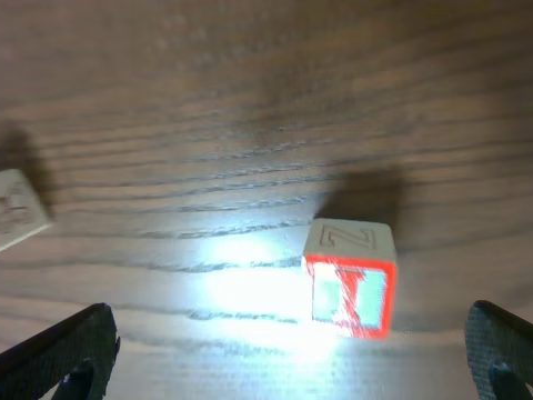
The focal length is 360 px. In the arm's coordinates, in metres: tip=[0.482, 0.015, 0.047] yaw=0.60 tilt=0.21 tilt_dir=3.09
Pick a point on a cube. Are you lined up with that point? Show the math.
Cube: pixel (349, 260)
Going straight down, the gripper lands at: (297, 285)
Error right in the image ≈ 0.015 m
Error up in the image ≈ 0.010 m
Image right, in the arm's axes = (cos(yaw), sin(yaw)) = (cos(0.60), sin(0.60)) = (0.825, 0.565)
Image up, in the arm's axes = (-sin(yaw), cos(yaw)) = (-0.565, 0.825)
Move = error right × image right + error up × image up = 0.015 × (0.825, 0.565) + 0.010 × (-0.565, 0.825) = (0.007, 0.017) m
Goal = tip + move = (0.482, 0.015) + (0.007, 0.017) = (0.489, 0.032) m
Length of the move = √(0.007² + 0.017²) = 0.018 m
Lined up (within 0.02 m)? 0.018 < 0.02, so yes
